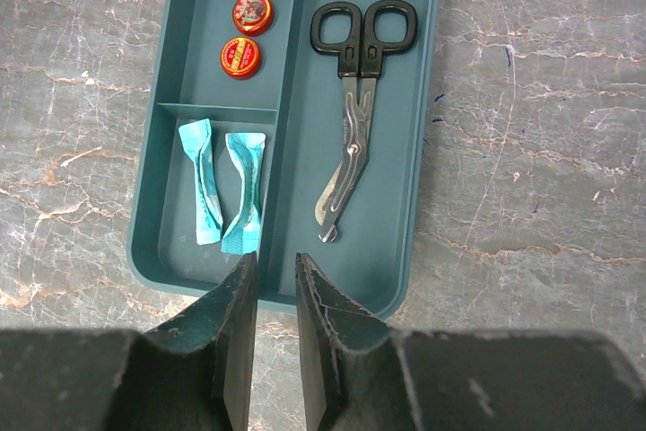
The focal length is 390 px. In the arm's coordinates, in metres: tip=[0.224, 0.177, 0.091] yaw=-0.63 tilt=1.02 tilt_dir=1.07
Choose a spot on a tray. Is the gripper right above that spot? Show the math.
Tray: pixel (283, 103)
Spot straight below the gripper: (305, 261)
Error right in the image ≈ -0.011 m
Error up in the image ≈ 0.091 m
Image right, in the arm's axes = (cos(yaw), sin(yaw)) = (cos(-0.63), sin(-0.63)) = (0.808, -0.589)
Image up, in the arm's axes = (-sin(yaw), cos(yaw)) = (0.589, 0.808)
Move = error right × image right + error up × image up = -0.011 × (0.808, -0.589) + 0.091 × (0.589, 0.808) = (0.045, 0.080) m
Goal = tip + move = (0.224, 0.177) + (0.045, 0.080) = (0.269, 0.257) m
Distance to move = √(0.045² + 0.080²) = 0.092 m
Lined up (within 0.02 m)? 0.092 ≥ 0.02, so no
